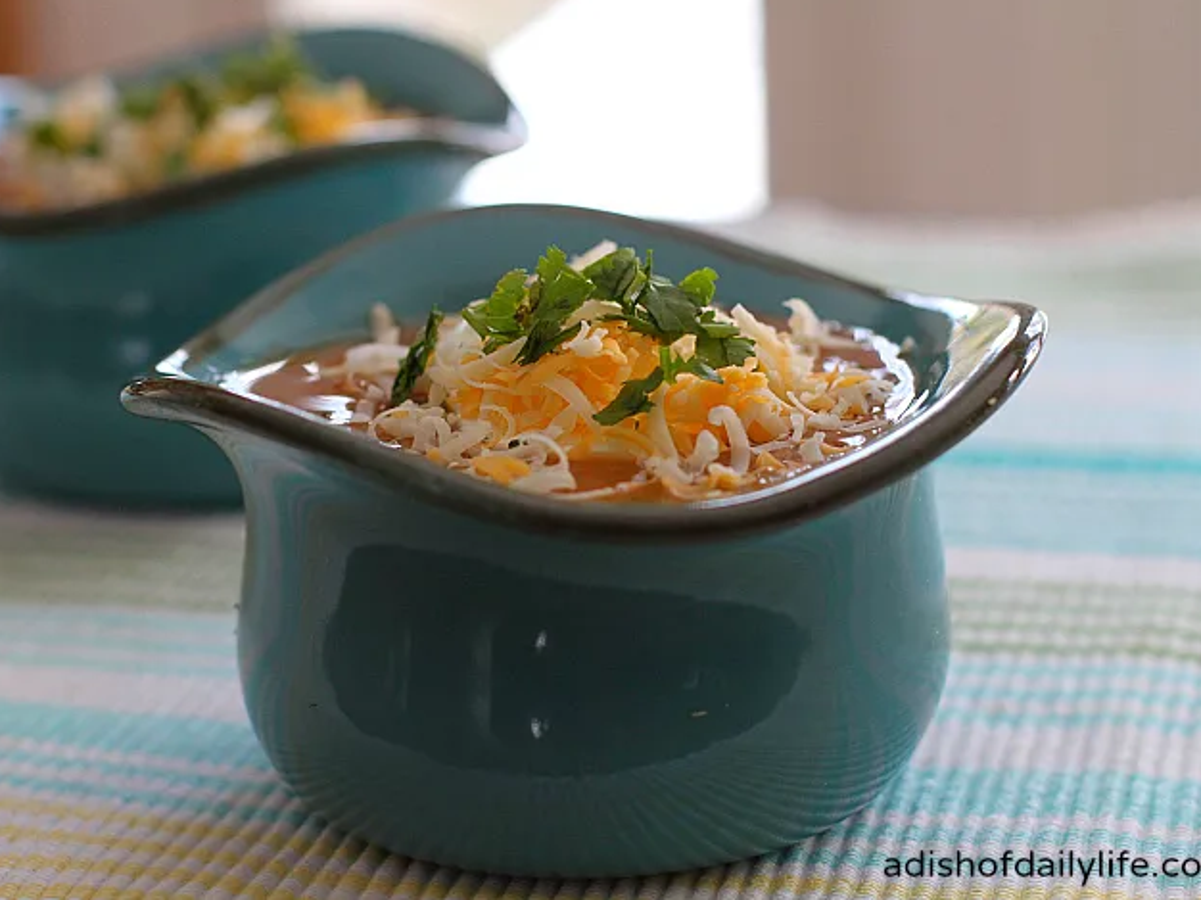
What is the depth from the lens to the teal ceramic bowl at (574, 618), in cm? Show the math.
Opposite edges: (121, 393), (1015, 387)
Physical size parallel to the image plane: about 13.6 cm
Apparent size = sqrt((1015 - 121)^2 + (393 - 387)^2) = 894 px
Focal length: about 3060 px
Depth = focal length * physical size / apparent size = 3060 * 13.6 / 894 = 46.6 cm
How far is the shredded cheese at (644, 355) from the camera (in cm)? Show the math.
Opposite edges: (371, 312), (849, 443)
Physical size parallel to the image plane: about 7.8 cm
Apparent size = sqrt((849 - 371)^2 + (443 - 312)^2) = 496 px
Depth = focal length * physical size / apparent size = 3060 * 7.8 / 496 = 48.1 cm
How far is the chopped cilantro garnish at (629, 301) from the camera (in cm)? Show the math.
Opposite edges: (483, 342), (753, 342)
Physical size parallel to the image plane: about 4.4 cm
Apparent size = 753 - 483 = 270 px
Depth = focal length * physical size / apparent size = 3060 * 4.4 / 270 = 49.9 cm
